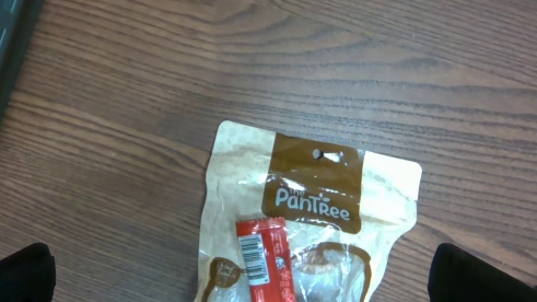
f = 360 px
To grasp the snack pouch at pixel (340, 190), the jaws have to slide right.
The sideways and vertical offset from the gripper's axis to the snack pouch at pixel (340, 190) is 3.0 inches right and 2.9 inches down.
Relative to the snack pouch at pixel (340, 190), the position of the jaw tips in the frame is lower.
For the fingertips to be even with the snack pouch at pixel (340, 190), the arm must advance 5.7 inches.
